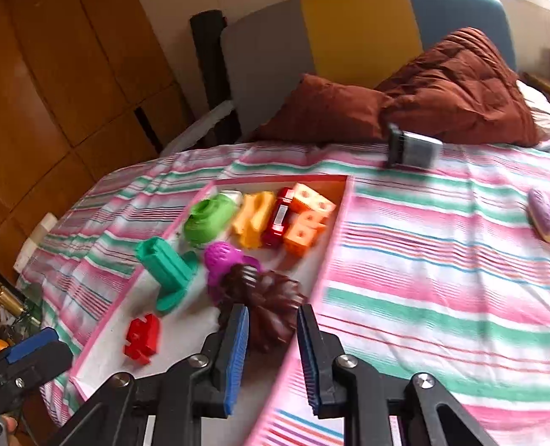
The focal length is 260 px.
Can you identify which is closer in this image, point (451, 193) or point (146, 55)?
point (451, 193)

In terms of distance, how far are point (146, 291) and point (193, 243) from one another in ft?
0.26

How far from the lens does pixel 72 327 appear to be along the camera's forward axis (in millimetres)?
253

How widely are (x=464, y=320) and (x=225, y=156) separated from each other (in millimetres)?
449

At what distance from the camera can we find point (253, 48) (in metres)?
0.85

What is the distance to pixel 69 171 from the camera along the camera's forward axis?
2.654 ft

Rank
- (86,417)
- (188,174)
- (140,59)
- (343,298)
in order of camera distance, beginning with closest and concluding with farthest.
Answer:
(86,417), (343,298), (188,174), (140,59)

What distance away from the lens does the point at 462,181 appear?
0.25m

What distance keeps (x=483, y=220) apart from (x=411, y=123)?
0.18 metres

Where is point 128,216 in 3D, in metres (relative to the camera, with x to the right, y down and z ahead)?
(-0.279, -0.016, 0.439)

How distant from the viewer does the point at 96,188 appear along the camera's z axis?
2.399 ft

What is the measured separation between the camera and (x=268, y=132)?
432 mm

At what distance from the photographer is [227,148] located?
0.50 m

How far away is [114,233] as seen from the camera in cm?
40.8

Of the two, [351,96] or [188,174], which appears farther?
[188,174]

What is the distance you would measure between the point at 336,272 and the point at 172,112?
1.44m

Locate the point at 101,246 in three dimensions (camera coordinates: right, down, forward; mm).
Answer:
(-308, 36, 385)

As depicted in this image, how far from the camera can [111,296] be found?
0.28 m

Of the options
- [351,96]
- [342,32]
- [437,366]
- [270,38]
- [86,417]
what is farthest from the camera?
[270,38]

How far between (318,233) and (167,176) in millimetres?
390

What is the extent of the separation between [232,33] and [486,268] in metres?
1.13

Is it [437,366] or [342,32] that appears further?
[342,32]

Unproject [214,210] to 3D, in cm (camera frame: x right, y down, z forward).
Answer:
(-6.3, -1.4, 26.6)
